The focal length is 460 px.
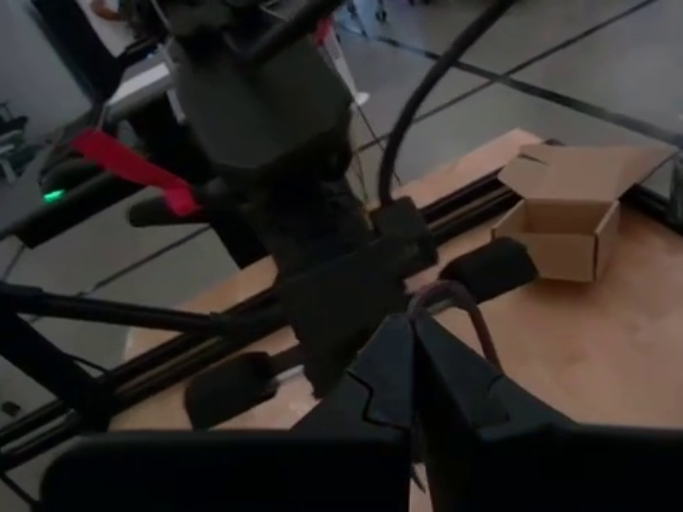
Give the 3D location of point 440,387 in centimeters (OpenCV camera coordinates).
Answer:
(1.6, 2.1, 7.3)

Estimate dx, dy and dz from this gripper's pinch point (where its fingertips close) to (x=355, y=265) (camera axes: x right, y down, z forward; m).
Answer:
(-0.010, -0.015, 0.084)

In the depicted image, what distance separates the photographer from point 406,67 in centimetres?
341.5

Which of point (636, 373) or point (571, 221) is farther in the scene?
point (571, 221)

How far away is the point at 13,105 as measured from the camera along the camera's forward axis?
451.4 cm

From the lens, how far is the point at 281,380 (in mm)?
245

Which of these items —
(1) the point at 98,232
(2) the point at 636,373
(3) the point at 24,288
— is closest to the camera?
(2) the point at 636,373

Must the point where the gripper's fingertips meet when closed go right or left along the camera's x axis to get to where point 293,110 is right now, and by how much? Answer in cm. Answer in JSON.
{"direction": "left", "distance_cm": 3.3}

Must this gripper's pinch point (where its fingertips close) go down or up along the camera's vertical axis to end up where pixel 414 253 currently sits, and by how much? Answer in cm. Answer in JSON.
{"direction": "up", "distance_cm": 2.0}

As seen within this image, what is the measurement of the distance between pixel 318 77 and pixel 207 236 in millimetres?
2461

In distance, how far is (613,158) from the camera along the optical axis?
1.837 ft

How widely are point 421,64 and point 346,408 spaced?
142.79 inches

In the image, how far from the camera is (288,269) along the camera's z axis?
220 mm

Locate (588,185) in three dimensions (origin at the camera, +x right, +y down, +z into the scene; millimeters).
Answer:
(290, -83, 530)

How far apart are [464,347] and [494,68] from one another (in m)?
3.10

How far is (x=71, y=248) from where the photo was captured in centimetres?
322.9

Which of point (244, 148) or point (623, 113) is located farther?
point (623, 113)

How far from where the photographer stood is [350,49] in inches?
171.11

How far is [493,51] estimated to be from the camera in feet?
9.93

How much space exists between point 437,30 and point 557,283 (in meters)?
3.84

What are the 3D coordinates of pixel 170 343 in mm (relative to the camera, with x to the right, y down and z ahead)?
(-245, 125, 671)

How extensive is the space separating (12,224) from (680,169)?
1016mm

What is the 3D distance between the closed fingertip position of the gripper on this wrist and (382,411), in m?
0.05

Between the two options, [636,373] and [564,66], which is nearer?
[636,373]

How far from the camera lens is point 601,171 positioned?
1.792 feet

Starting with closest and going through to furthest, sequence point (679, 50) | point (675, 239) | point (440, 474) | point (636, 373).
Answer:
point (440, 474) < point (636, 373) < point (675, 239) < point (679, 50)

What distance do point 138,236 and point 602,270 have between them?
286.9cm
